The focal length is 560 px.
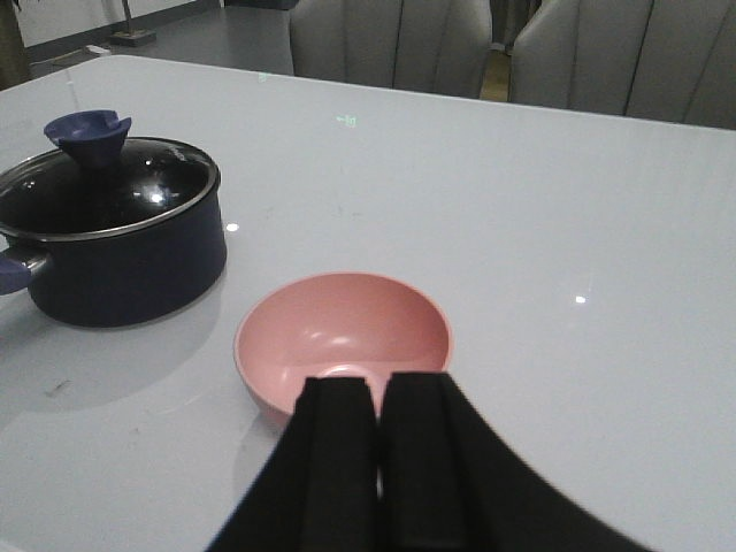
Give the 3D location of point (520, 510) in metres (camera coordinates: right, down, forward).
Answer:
(0.020, 0.032, 0.073)

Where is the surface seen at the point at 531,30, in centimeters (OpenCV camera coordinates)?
(32.4, -45.2, 111.2)

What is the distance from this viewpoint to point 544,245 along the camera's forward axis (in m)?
0.540

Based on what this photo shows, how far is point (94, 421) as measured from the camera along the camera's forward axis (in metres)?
0.373

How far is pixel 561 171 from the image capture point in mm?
668

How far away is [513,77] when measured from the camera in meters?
1.141

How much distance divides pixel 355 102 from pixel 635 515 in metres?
0.697

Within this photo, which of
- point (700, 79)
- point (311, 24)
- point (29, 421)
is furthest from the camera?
point (311, 24)

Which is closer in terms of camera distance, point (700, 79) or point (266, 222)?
point (266, 222)

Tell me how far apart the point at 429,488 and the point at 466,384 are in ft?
1.056

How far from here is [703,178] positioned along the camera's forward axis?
0.647 meters

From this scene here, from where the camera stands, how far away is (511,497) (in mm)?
75

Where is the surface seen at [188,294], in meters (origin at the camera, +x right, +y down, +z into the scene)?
(-0.144, 0.027, 0.460)

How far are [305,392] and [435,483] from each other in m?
0.032

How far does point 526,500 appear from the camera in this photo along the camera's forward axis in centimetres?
7.5

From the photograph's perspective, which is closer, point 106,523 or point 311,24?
point 106,523

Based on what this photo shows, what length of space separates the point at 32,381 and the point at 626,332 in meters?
0.438

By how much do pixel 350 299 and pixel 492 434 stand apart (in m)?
0.317

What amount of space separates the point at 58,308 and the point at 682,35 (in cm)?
115.1

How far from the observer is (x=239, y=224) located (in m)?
0.577

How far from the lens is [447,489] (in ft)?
0.274

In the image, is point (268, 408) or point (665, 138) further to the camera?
point (665, 138)

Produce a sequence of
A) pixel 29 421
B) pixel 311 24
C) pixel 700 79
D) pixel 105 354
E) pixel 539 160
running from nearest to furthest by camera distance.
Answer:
pixel 29 421
pixel 105 354
pixel 539 160
pixel 700 79
pixel 311 24
